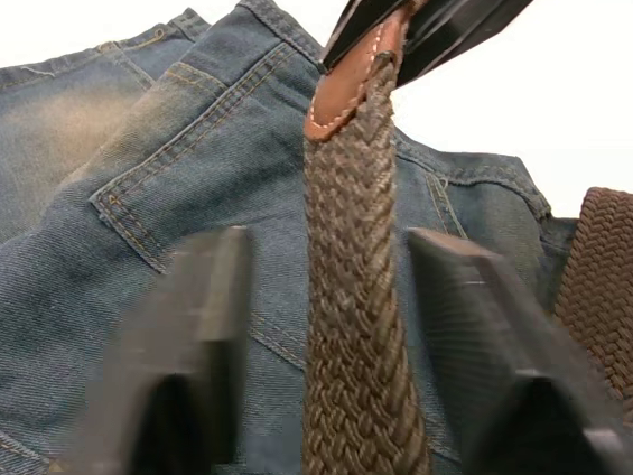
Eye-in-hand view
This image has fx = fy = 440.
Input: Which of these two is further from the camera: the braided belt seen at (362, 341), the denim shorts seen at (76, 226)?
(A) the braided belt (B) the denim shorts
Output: B
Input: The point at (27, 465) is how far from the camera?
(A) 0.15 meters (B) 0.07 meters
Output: A
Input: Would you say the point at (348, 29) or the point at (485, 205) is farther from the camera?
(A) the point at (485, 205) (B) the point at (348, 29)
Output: A
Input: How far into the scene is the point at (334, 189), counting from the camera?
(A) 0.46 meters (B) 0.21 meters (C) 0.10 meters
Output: C
